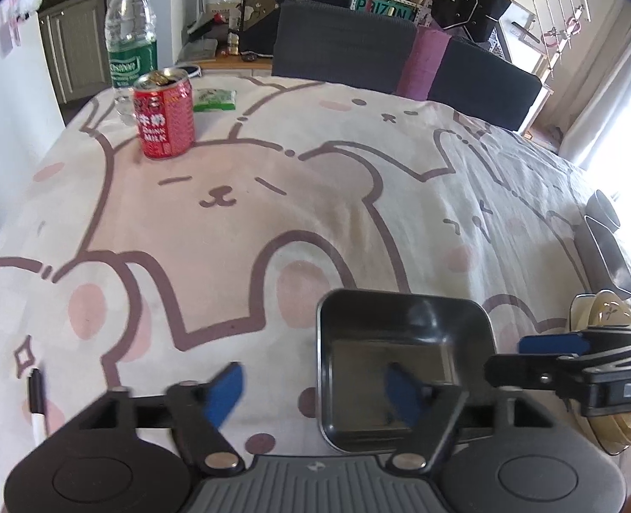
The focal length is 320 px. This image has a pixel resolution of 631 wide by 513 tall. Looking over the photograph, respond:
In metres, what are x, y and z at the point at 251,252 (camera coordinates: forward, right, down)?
(0.267, -0.054, -0.004)

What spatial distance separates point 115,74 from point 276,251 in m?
0.32

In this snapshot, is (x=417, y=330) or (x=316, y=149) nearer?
(x=417, y=330)

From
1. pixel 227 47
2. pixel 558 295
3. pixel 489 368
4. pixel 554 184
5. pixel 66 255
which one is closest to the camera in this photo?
pixel 489 368

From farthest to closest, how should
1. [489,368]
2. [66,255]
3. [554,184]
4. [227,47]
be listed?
[227,47], [554,184], [66,255], [489,368]

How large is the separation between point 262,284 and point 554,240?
42.3cm

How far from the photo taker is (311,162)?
0.35 meters

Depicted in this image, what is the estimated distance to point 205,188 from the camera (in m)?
0.30

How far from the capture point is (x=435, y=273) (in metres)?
0.29

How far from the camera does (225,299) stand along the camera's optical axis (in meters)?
0.24

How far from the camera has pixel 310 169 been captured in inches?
13.58

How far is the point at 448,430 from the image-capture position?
64 millimetres

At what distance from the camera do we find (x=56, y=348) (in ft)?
0.60

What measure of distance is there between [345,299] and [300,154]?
8.35 inches

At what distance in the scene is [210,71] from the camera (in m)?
1.70

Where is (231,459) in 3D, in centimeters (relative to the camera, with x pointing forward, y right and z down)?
(5.4, -1.8, 4.1)

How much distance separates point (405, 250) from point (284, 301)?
131 mm

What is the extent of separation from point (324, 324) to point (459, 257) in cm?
17.5

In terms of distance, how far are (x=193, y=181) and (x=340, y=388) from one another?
24.4 cm

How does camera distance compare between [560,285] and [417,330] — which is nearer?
[417,330]

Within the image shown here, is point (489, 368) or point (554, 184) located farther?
point (554, 184)

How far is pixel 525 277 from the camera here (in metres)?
0.32

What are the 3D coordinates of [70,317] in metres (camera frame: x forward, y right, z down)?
(0.201, -0.202, 0.043)
